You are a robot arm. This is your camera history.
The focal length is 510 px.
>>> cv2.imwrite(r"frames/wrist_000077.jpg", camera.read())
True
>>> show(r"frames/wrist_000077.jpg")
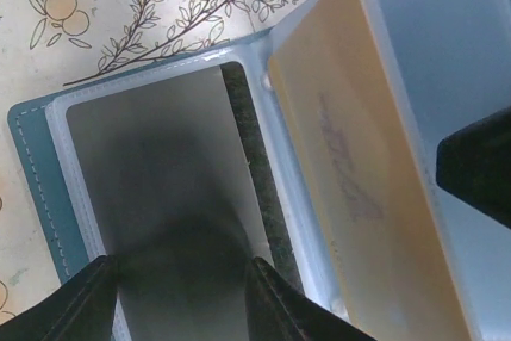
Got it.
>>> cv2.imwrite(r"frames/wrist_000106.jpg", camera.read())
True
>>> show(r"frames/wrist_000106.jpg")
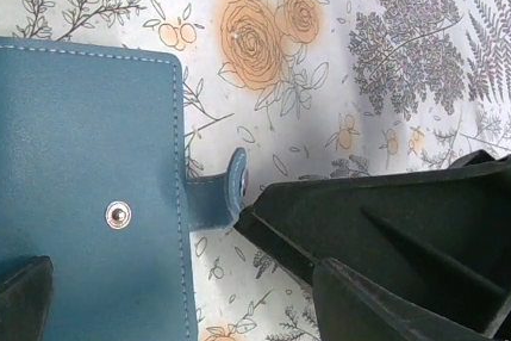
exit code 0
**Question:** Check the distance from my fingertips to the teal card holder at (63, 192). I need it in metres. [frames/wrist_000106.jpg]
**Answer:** 0.041 m.

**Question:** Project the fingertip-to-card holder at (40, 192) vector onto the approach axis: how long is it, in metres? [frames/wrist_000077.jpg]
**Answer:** 0.023 m.

